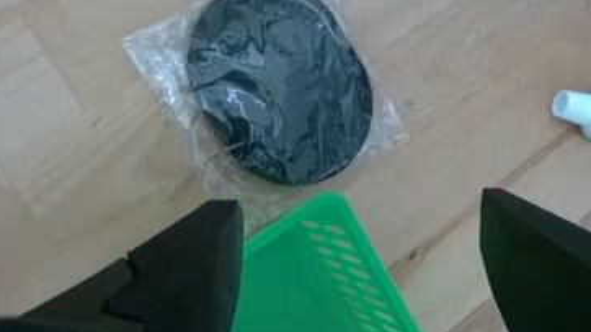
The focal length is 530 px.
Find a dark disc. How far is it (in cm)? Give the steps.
Pixel: (278, 74)
Edge pixels: (209, 123), (349, 43)
Apparent size = √((349 - 209)² + (123 - 43)²) = 161 px
Physical size ≈ 7.7 cm
Depth = focal length · physical size / apparent size = 530 · 7.7 / 161 = 25.3 cm
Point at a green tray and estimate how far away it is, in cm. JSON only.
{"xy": [325, 327], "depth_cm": 25.2}
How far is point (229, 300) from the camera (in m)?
0.093
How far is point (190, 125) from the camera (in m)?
0.238
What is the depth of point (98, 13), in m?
0.230
